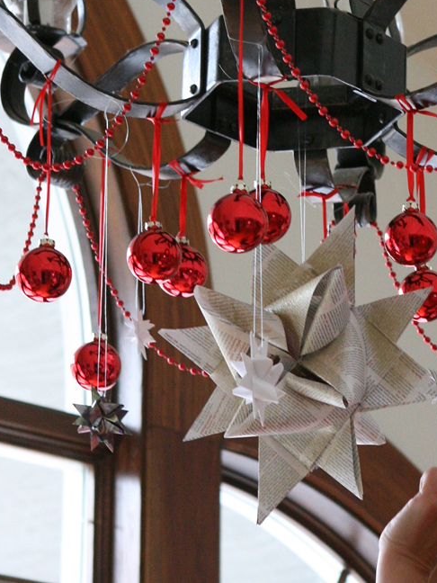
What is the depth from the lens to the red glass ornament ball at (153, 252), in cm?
299.4
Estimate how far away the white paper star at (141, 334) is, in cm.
332.1
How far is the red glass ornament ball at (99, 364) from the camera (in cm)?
325.4
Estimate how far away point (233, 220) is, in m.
2.919
